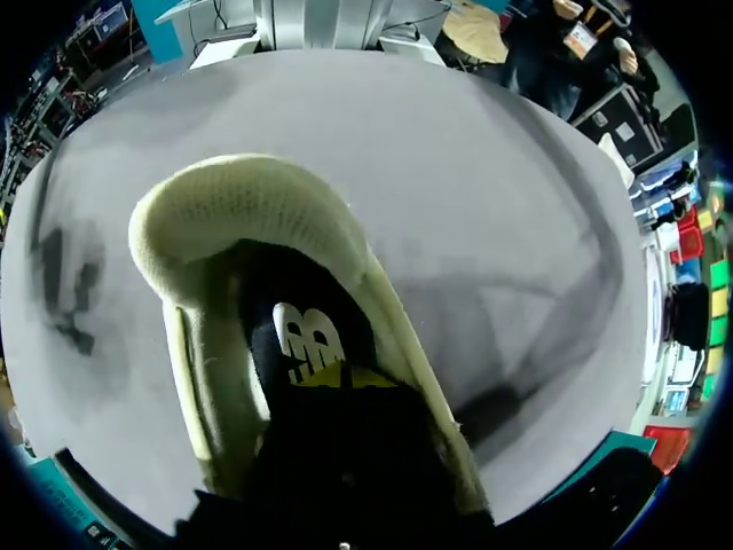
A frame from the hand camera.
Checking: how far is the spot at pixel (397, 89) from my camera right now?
About 7.6 inches
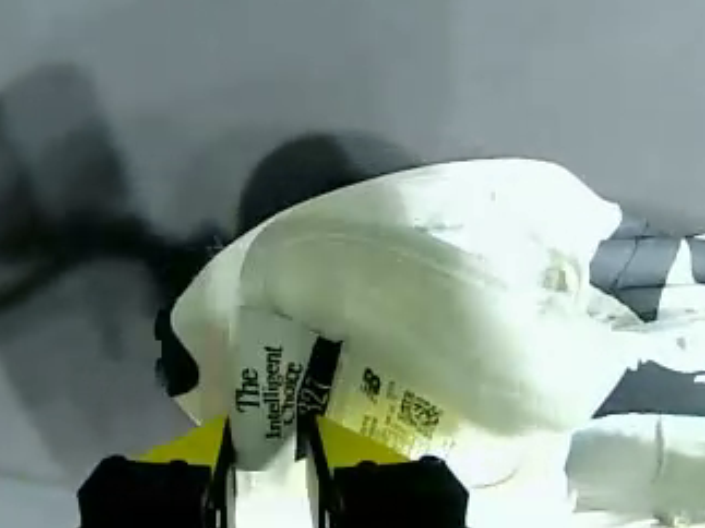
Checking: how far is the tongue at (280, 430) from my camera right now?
About 4.3 inches
